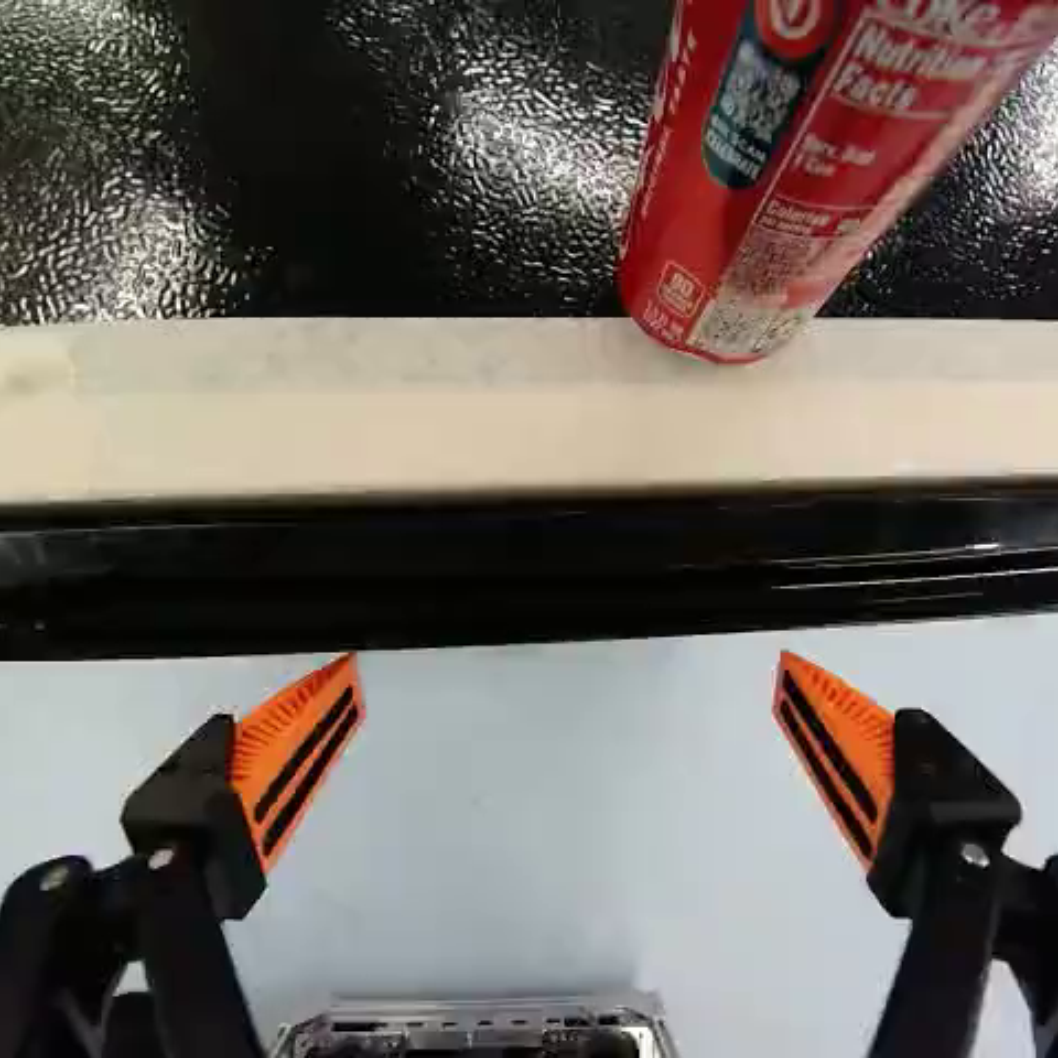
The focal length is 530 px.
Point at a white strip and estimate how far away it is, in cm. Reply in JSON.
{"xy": [206, 408], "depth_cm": 13.9}
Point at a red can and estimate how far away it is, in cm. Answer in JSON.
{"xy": [838, 142], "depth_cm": 8.4}
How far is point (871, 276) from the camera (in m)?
0.164
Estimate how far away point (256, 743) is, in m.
0.130
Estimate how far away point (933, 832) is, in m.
0.111
